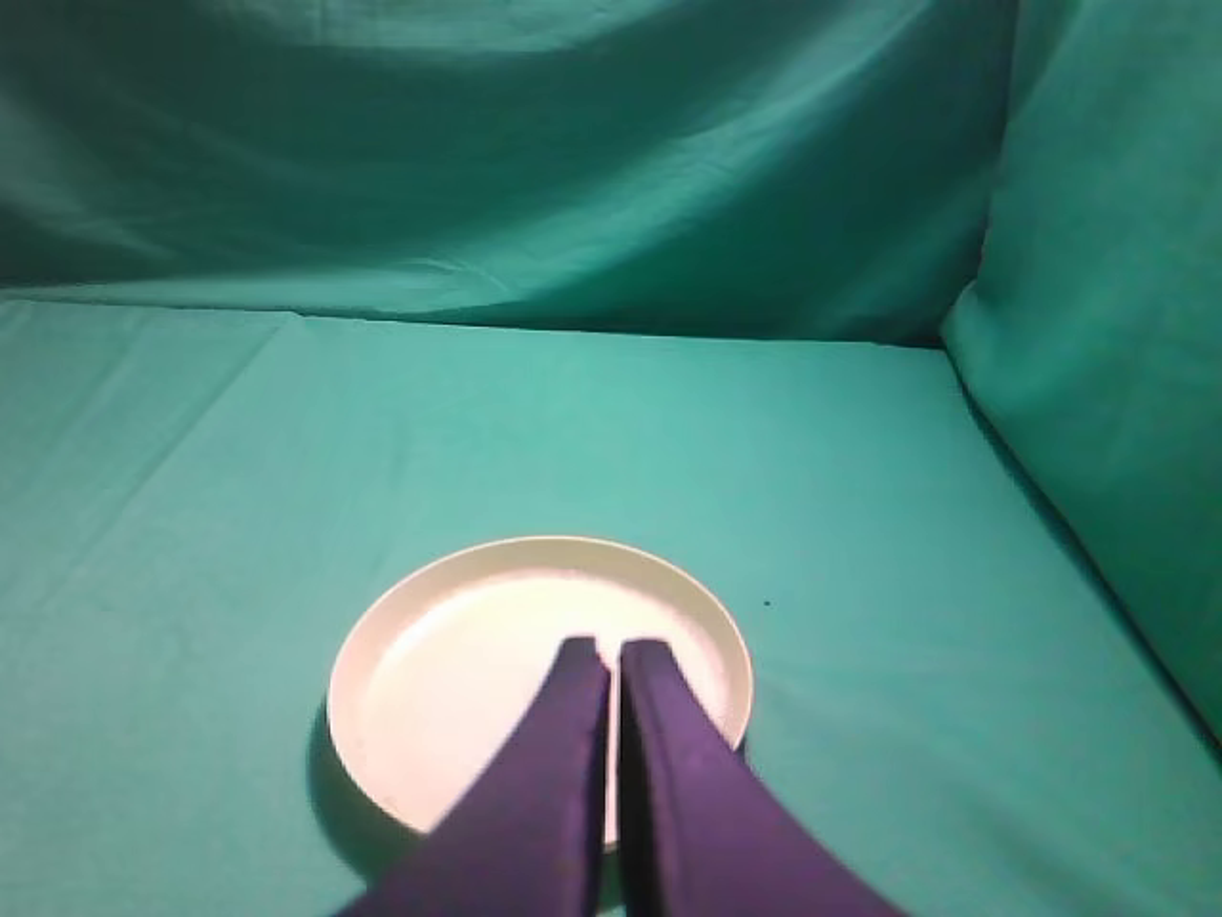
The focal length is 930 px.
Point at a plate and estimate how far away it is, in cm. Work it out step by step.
Location: (440, 669)
Opposite edges: (330, 722), (727, 612)
Span in the image = sqrt((727 - 330)^2 + (722 - 612)^2) = 412 px
True span ≈ 18.4 cm
Depth = focal length * true span / span in the image = 930 * 18.4 / 412 = 41.5 cm
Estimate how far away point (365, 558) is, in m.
0.51
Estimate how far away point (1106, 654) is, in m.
0.45
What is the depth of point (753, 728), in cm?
41.3
